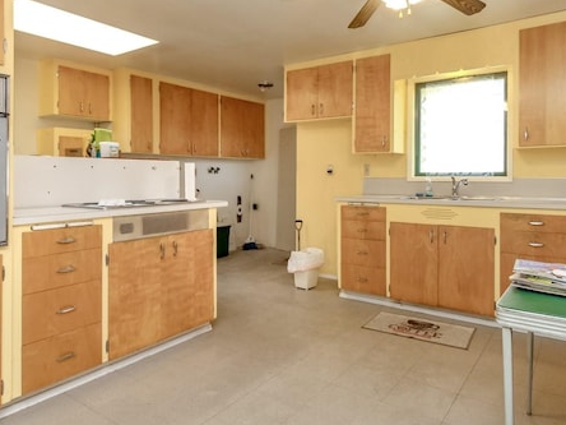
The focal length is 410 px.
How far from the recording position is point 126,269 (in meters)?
2.45

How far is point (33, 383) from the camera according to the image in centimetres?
202

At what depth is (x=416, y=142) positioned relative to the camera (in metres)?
4.16

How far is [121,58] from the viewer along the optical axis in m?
4.27

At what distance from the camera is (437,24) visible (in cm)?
350

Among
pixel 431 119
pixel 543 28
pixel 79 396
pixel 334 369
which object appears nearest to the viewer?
pixel 79 396

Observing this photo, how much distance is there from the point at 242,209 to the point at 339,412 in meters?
4.93

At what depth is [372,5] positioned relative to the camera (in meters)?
2.44

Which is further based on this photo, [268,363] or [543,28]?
[543,28]

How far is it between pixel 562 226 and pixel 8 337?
358cm

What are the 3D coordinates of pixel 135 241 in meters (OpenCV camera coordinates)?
(-0.92, 0.18, 2.49)

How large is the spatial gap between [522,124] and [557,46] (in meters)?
0.64

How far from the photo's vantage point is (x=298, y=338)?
3039 mm

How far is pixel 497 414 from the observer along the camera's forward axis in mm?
2142

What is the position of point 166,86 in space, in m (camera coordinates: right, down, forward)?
(-1.51, -1.63, 5.06)

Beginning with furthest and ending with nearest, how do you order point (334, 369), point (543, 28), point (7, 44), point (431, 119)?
point (431, 119), point (543, 28), point (334, 369), point (7, 44)

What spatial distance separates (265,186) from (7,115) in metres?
5.10

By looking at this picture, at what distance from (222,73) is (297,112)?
1189mm

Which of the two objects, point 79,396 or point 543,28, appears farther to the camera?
point 543,28

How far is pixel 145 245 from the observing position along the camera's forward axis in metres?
2.55

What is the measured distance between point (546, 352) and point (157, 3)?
3.70 meters

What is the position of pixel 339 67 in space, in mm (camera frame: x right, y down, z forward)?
(597, -1555, 4299)

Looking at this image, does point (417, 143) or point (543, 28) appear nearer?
point (543, 28)
